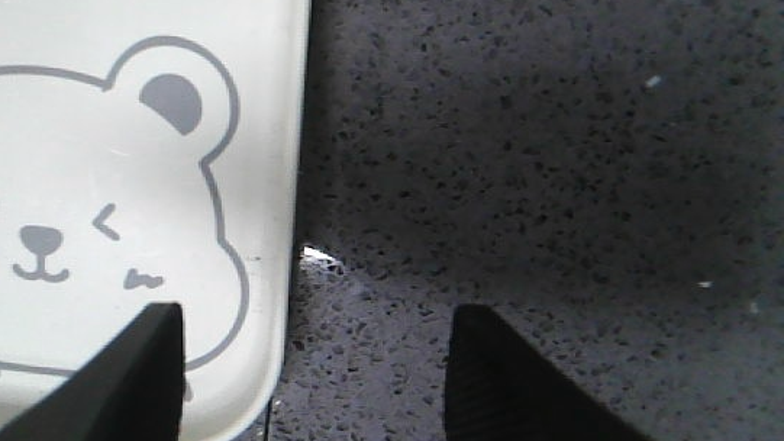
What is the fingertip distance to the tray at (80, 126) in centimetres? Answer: 10.2
